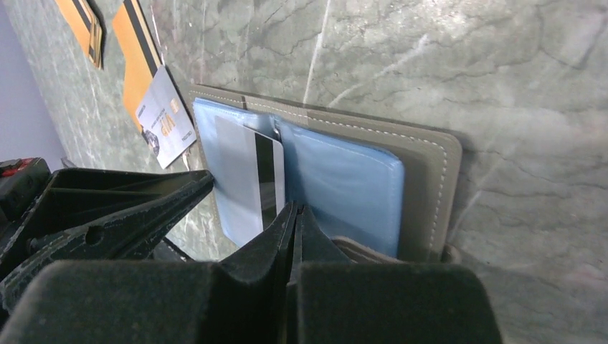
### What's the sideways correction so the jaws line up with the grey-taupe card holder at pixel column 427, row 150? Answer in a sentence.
The TCP must translate sideways to align with the grey-taupe card holder at pixel column 427, row 150, by 4.6 centimetres right.

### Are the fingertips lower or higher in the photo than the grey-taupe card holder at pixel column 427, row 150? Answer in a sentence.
In the photo, the fingertips appear lower than the grey-taupe card holder at pixel column 427, row 150.

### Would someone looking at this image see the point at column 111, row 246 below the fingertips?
Yes.

